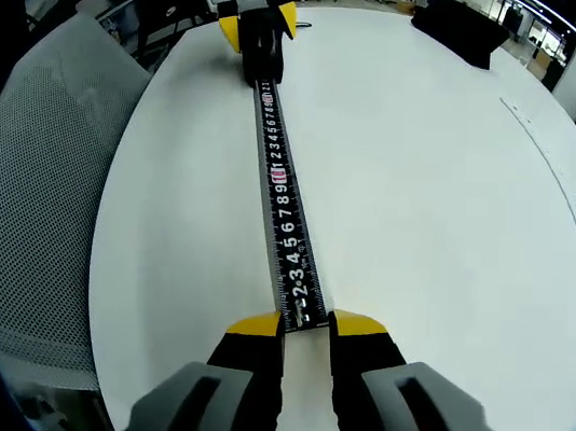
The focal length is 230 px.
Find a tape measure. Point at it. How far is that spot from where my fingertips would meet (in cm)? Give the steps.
Where the fingertips would meet: pixel (306, 309), depth ≈ 12.5 cm
Tape measure: pixel (292, 263), depth ≈ 13.0 cm
Ahead = object depth - fingertip depth = 13.0 - 12.5 = 0.5 cm
Right of the fingertips ≈ -0.8 cm
Down from the fingertips ≈ -2.8 cm
Total distance = √(ahead² + right² + down²) = √(0.5² + (-0.8)² + (-2.8)²) = 3.0 cm
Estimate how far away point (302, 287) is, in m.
0.122
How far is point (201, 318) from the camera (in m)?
0.125
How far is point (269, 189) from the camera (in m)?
0.158
